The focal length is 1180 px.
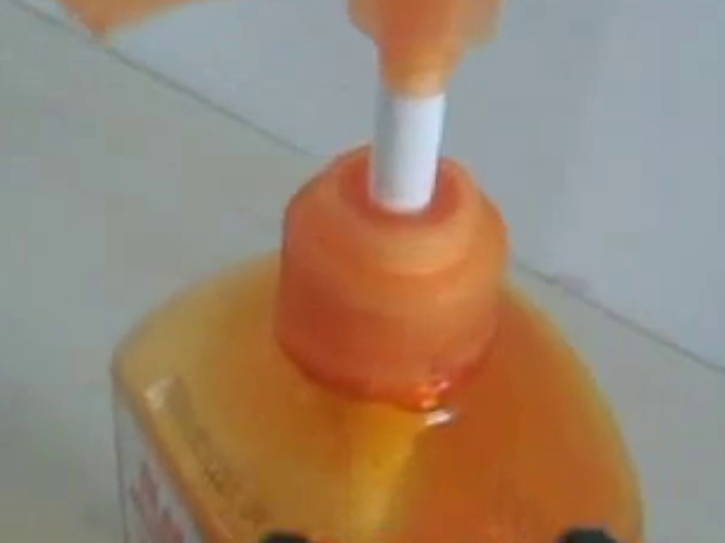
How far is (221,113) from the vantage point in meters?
0.600

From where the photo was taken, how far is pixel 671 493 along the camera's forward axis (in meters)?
0.450

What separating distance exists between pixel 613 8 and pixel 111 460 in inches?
9.66

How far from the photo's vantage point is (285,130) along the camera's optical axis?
22.84 inches

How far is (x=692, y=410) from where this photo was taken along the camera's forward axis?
483mm

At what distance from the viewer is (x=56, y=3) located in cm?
63.8

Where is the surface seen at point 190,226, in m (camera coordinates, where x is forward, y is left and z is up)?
(0.533, 0.076, 0.020)

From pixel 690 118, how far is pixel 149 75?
29.8 centimetres

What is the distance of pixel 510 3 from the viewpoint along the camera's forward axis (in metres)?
0.457

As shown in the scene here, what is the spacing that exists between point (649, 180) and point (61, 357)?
0.788 ft

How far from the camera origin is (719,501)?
44.9 cm

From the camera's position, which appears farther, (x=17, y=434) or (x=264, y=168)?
(x=264, y=168)

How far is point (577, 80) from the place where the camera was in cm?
45.7

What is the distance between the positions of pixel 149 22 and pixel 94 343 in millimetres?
198

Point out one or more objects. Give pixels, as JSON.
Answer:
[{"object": "bottle", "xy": [405, 493]}]

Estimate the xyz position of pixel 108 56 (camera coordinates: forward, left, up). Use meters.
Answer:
(0.629, 0.131, 0.112)

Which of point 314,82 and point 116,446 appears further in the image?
point 314,82
